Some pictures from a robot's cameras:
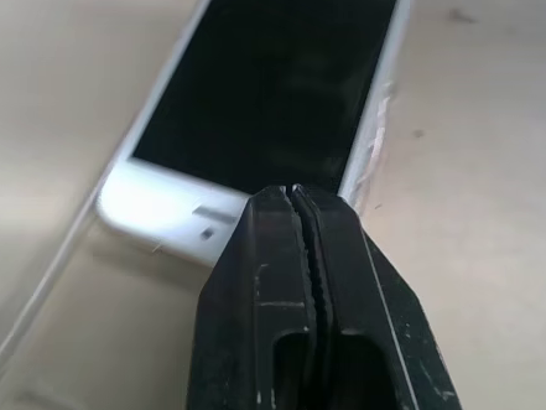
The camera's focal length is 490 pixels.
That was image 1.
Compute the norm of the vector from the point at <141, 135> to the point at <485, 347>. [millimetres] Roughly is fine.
88mm or so.
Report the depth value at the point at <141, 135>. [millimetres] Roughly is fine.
The depth is 116mm.
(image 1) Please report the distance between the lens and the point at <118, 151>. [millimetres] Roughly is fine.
That's 116mm.
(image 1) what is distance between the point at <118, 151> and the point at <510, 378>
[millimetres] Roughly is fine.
It's about 97mm.
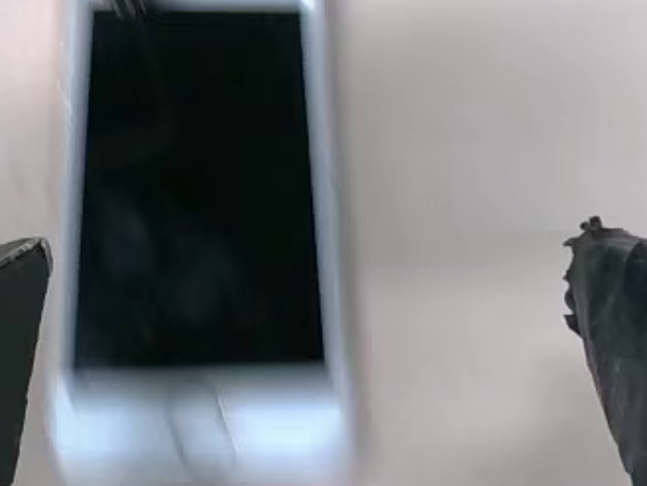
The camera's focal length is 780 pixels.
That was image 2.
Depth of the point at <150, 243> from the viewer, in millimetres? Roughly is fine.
It's roughly 164mm from the lens.
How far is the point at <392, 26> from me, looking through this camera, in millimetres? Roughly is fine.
180mm from the camera.
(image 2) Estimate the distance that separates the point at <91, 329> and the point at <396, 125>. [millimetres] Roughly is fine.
80mm or so.
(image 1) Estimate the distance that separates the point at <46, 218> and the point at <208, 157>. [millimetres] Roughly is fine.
Approximately 40mm.
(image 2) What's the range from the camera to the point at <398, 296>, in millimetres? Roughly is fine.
I'd say 168mm.
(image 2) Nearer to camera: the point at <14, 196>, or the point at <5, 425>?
That's the point at <5, 425>.
